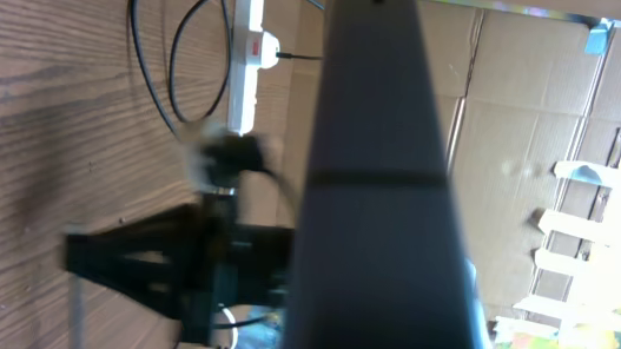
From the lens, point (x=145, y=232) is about 24.6cm away.
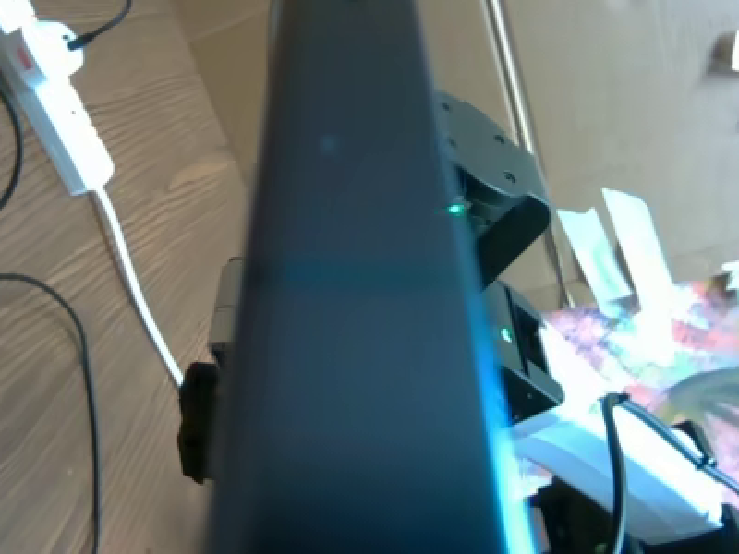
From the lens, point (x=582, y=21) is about 86.8cm away.
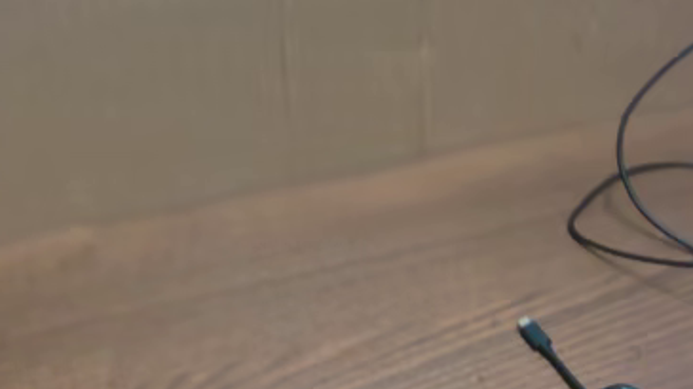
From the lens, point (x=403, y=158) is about 70.4cm away.
